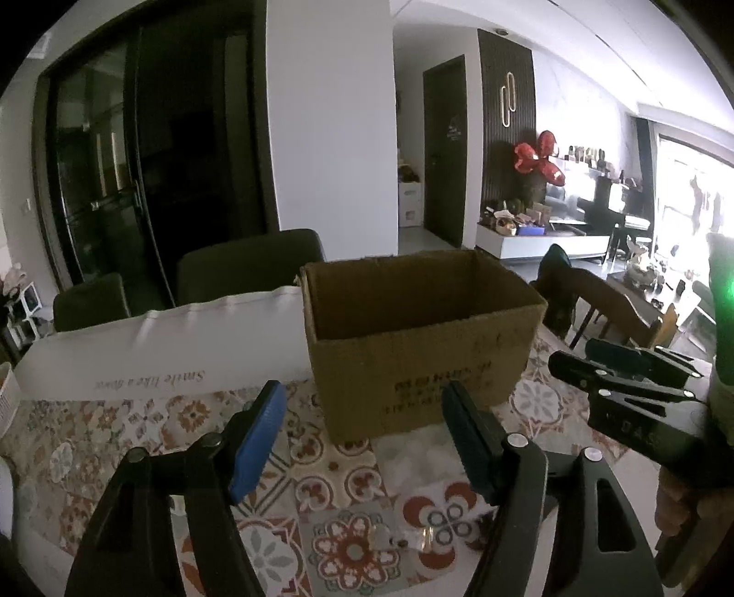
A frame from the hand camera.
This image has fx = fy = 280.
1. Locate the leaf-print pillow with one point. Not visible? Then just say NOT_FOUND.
NOT_FOUND
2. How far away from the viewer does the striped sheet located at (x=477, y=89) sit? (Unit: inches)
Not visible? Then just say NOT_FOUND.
NOT_FOUND
3. how far is pixel (x=544, y=414) from pixel (x=298, y=157) in real life
(Unit: inches)
50.4
